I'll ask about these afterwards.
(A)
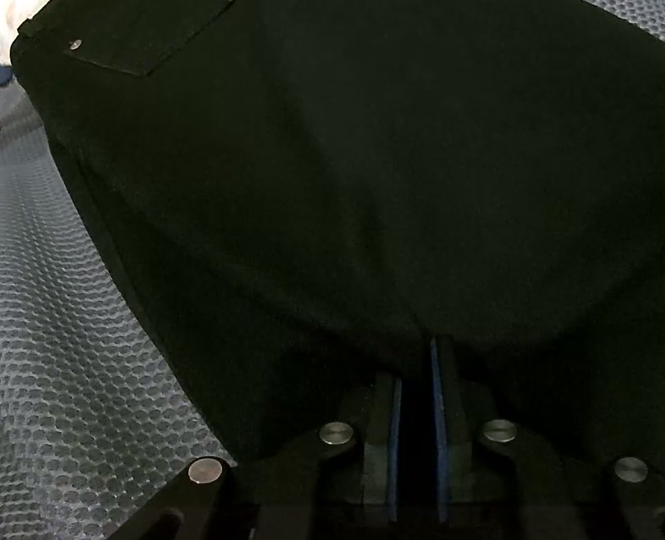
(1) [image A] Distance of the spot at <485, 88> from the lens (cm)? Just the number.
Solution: 12.3
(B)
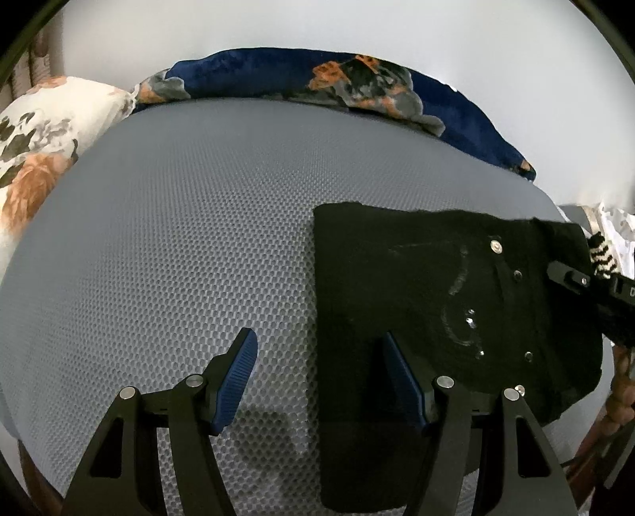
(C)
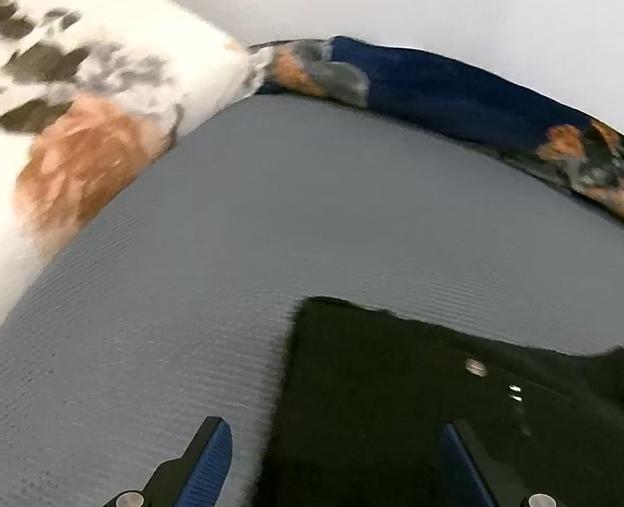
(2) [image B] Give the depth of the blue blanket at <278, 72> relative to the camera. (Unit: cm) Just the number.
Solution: 33.3
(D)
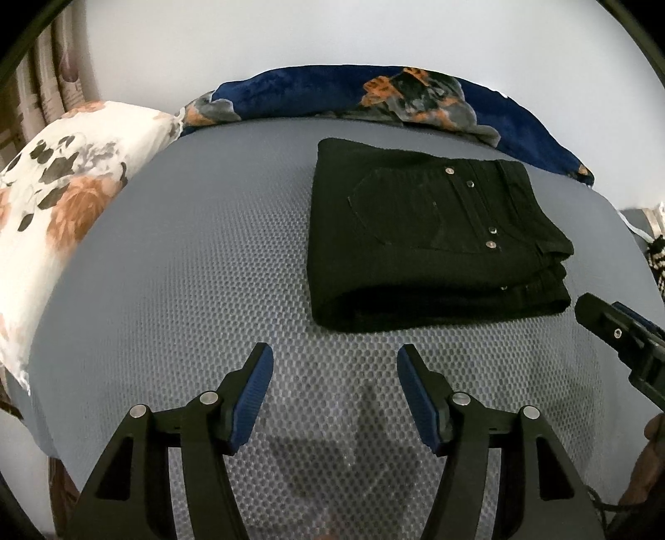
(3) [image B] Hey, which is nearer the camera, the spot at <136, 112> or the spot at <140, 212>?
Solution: spot at <140, 212>
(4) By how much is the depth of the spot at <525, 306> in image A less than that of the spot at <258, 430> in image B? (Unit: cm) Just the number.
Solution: 2.3
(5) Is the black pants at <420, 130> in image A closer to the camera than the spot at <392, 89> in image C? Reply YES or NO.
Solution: YES
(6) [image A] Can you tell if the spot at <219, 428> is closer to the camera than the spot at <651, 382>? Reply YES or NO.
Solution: NO
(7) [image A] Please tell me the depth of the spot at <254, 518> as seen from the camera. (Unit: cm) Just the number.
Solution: 6.6
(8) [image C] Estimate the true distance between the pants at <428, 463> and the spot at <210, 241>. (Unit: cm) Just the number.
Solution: 21.3
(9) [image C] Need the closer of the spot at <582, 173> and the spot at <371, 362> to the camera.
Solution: spot at <371, 362>
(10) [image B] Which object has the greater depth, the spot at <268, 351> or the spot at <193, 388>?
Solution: spot at <268, 351>
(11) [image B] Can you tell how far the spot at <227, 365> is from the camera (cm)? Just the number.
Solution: 8.5
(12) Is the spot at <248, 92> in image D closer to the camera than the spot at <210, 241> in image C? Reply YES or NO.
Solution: NO
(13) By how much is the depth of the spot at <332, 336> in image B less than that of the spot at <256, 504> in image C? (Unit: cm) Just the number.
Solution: 2.2
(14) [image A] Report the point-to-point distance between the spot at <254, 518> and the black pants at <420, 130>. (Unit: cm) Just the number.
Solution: 11.5
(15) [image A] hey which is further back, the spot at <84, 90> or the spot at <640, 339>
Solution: spot at <84, 90>
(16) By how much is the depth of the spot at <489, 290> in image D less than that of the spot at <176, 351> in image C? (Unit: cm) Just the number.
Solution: 4.8
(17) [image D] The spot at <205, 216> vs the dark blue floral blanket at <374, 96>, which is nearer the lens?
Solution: spot at <205, 216>
